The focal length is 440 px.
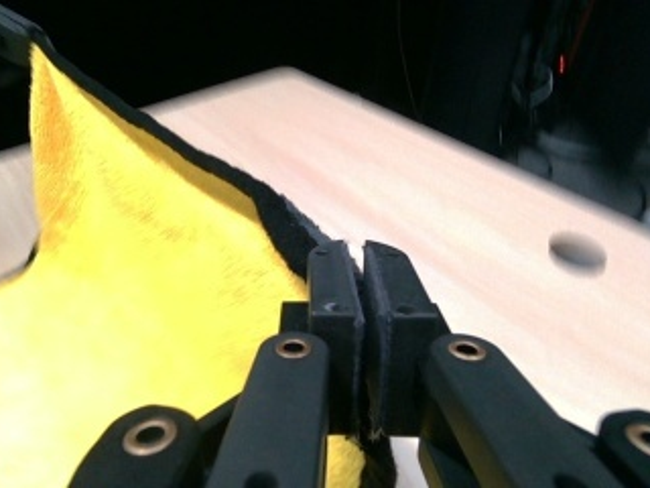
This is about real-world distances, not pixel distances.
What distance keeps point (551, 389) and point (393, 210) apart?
22.6 cm

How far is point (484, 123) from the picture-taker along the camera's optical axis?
1557mm

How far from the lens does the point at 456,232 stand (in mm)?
446

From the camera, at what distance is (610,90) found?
63.30 inches

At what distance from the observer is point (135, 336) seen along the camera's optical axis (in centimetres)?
30.6

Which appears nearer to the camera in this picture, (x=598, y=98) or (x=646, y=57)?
(x=646, y=57)

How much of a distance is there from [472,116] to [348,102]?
3.403 feet

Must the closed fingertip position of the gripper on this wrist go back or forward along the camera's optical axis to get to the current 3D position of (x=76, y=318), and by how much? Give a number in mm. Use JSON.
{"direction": "forward", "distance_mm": 218}

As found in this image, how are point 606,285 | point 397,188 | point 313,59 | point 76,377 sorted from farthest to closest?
point 313,59 → point 397,188 → point 606,285 → point 76,377

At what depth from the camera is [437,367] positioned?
67mm

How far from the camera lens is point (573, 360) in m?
0.337

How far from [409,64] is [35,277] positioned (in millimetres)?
1512

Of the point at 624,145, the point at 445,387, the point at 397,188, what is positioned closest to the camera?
the point at 445,387

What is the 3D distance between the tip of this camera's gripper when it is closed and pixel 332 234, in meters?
0.327

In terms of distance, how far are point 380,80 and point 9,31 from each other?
1538mm

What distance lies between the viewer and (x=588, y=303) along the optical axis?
1.246ft

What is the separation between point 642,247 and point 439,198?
0.650 ft

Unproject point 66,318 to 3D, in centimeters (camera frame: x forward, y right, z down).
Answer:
(33.3, -20.0, 5.7)

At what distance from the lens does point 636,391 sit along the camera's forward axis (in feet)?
1.048

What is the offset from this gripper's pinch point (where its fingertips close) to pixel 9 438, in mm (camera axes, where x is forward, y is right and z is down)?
(163, -208, 119)

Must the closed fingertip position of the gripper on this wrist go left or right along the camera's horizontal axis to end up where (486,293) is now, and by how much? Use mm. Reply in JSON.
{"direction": "right", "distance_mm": 134}

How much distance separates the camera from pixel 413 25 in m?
1.511

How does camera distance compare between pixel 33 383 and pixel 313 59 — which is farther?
pixel 313 59

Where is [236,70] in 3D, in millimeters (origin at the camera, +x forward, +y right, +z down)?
(1130, -228, -448)

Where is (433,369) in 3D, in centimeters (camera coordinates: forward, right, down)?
(6.8, 1.6, 1.9)

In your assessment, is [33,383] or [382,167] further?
[382,167]

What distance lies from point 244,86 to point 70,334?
0.519m
